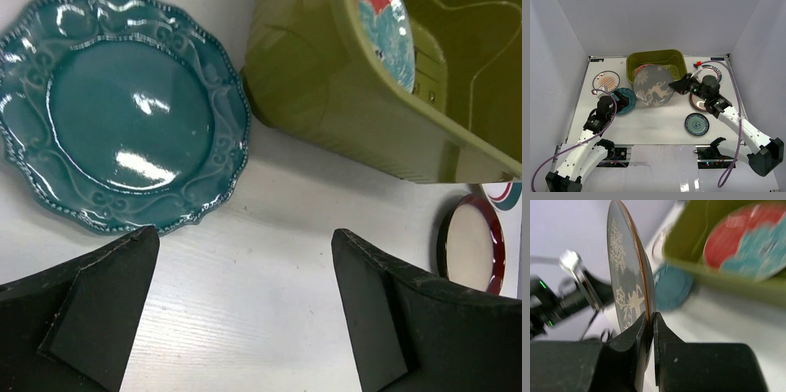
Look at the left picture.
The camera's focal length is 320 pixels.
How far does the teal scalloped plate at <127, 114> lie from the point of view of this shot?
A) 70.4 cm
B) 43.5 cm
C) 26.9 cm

C

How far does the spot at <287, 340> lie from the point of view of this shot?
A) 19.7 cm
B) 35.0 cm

B

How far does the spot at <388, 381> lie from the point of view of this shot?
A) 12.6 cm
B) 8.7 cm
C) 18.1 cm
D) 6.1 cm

B

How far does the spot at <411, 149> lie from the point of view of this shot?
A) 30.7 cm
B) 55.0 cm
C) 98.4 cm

A

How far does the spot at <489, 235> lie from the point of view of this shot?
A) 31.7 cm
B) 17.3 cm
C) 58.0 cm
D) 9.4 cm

C

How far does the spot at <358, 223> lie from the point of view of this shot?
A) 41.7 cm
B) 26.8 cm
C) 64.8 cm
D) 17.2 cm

A

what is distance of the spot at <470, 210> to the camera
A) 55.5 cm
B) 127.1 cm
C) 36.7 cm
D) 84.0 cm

A

